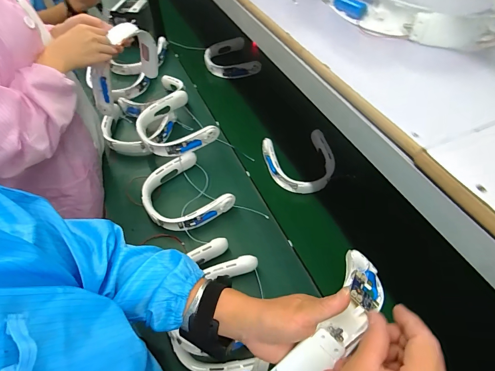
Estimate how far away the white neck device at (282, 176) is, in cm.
94.7
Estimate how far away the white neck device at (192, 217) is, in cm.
85.4
